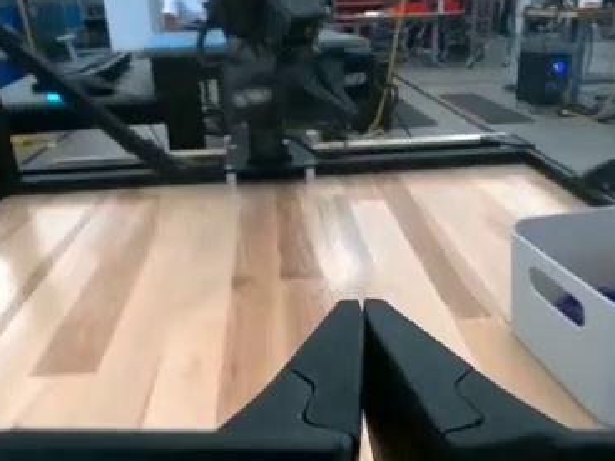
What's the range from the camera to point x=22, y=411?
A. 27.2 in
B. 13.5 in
B
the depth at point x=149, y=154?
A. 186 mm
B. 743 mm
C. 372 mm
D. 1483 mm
B
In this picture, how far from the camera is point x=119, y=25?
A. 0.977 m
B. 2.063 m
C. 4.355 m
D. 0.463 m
C
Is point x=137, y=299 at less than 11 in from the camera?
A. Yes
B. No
B
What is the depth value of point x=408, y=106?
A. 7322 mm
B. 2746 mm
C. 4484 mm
C
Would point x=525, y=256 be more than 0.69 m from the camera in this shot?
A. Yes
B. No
B
